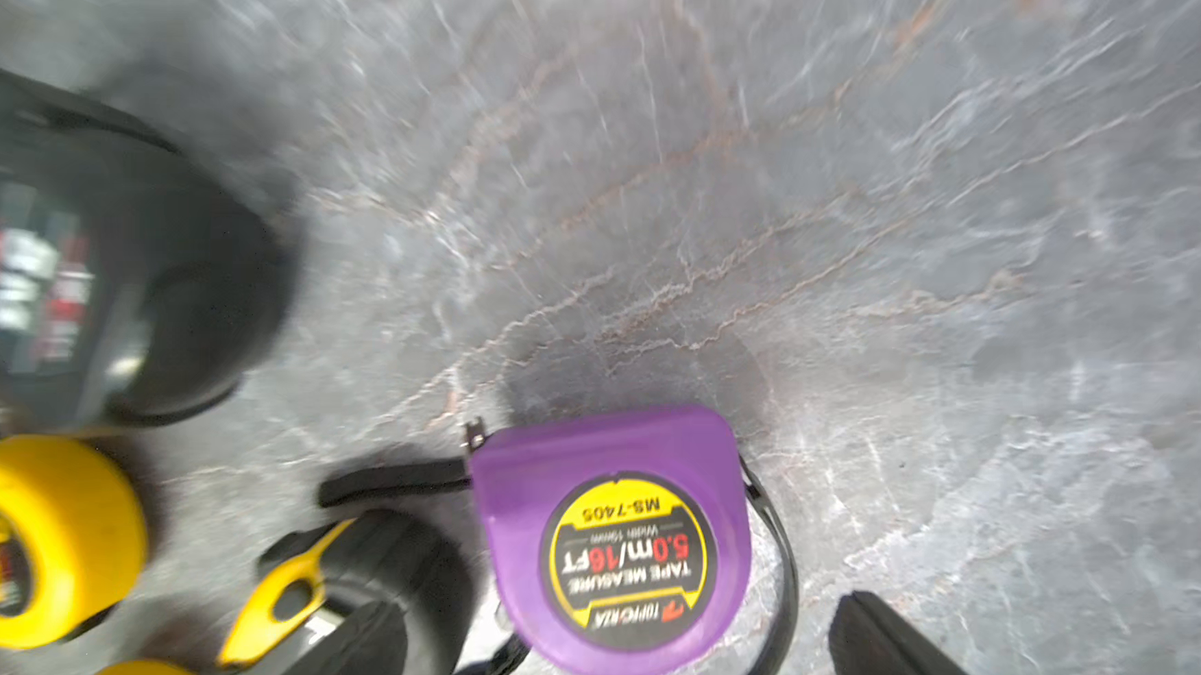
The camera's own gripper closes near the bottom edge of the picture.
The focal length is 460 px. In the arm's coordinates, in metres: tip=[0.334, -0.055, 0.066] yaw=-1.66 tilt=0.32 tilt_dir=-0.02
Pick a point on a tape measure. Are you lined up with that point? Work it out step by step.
Tape measure: at (76, 491)
Going straight down, the gripper lands at: (623, 570)
Error right in the picture ≈ -0.165 m
Error up in the picture ≈ 0.010 m
Picture right, in the arm's axes = (cos(yaw), sin(yaw)) = (cos(-1.66), sin(-1.66)) = (-0.089, -0.996)
Picture up, in the arm's axes = (-sin(yaw), cos(yaw)) = (0.996, -0.089)
Move = error right × picture right + error up × picture up = -0.165 × (-0.089, -0.996) + 0.010 × (0.996, -0.089) = (0.025, 0.163) m
Target = tip + move = (0.334, -0.055) + (0.025, 0.163) = (0.359, 0.108) m
Distance to move = √(0.025² + 0.163²) = 0.165 m
Lined up (within 0.02 m)? 0.165 ≥ 0.02, so no
